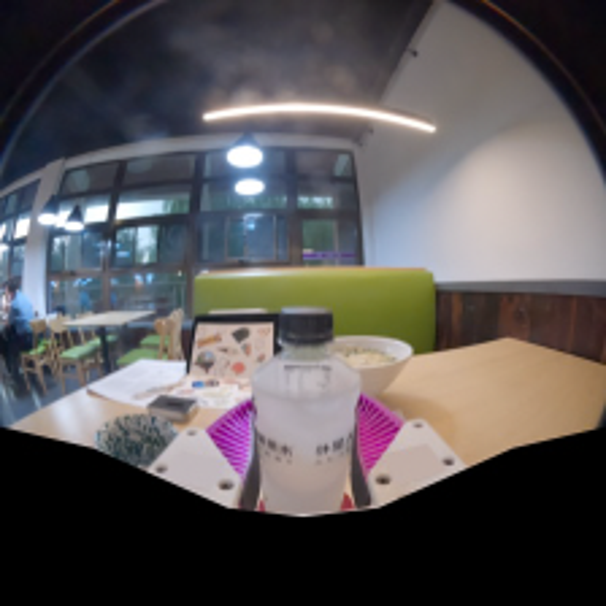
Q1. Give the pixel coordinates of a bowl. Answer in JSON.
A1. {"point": [369, 353]}

